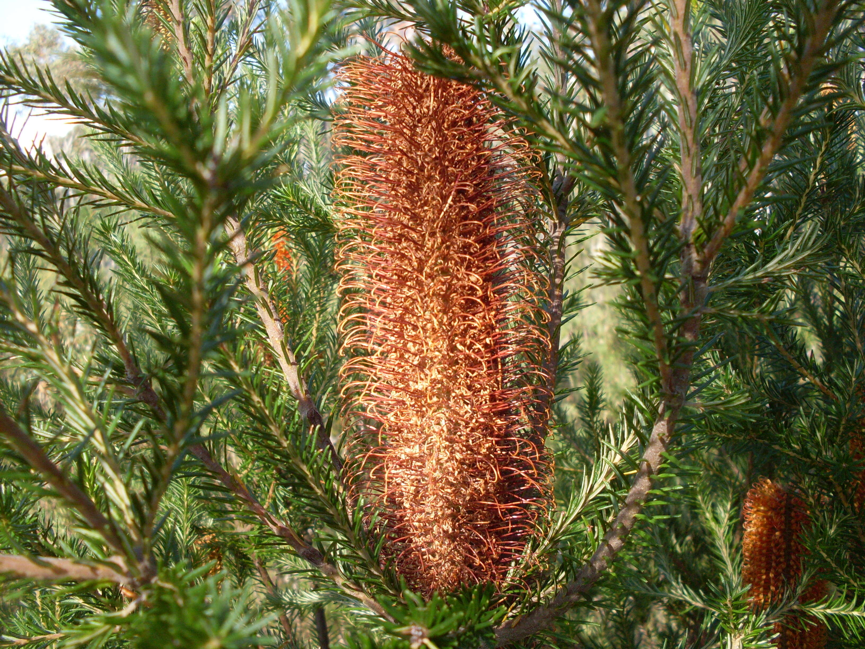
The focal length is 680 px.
The small banksia flower cone @ (438,323) — real length, in centimeters? No need to be exact. Format: JSON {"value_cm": 16}
Would a ruler show the small banksia flower cone @ (438,323) as wider than 10 centimetres? Format: JSON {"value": false}
